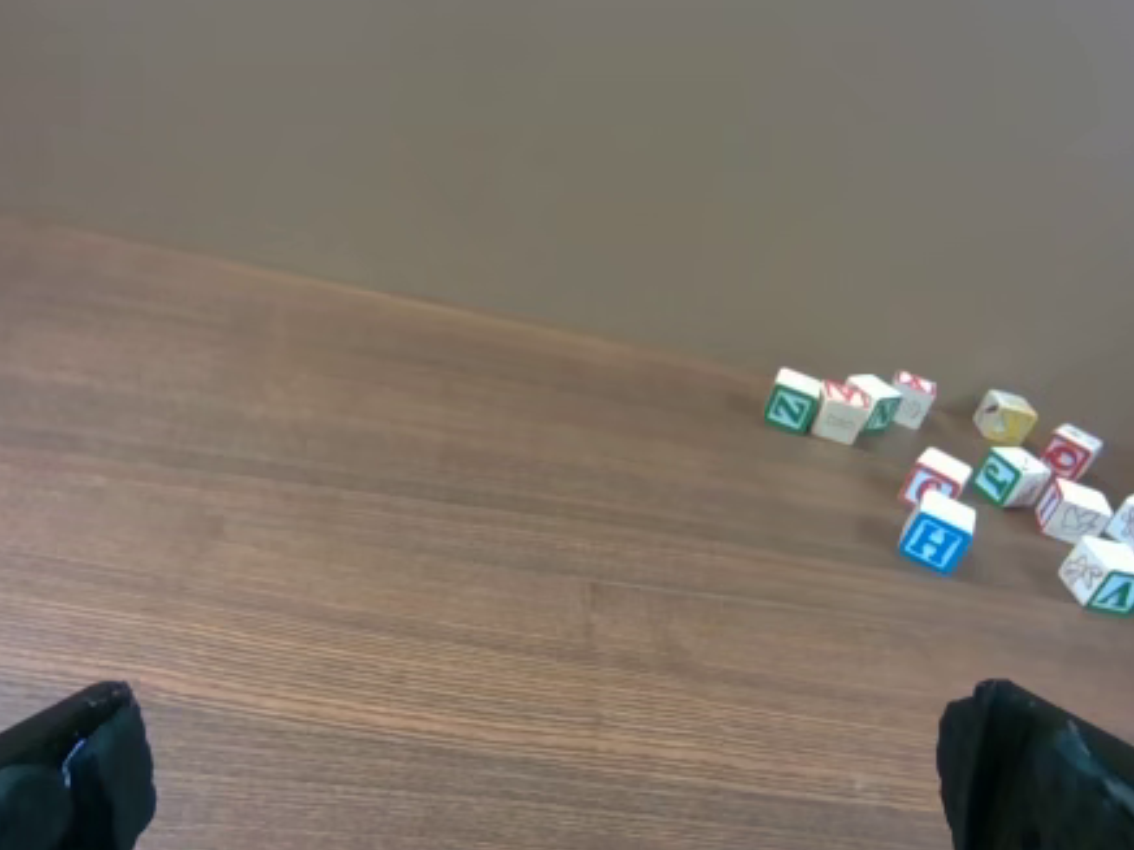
1. How much jaw opening does the scratched cube @ (935, 541) require?
a. 78 millimetres
b. 23 millimetres
c. 52 millimetres
d. 35 millimetres
d
2. What's the camera's distance to the scratched cube @ (935, 541)?
a. 461 millimetres
b. 262 millimetres
a
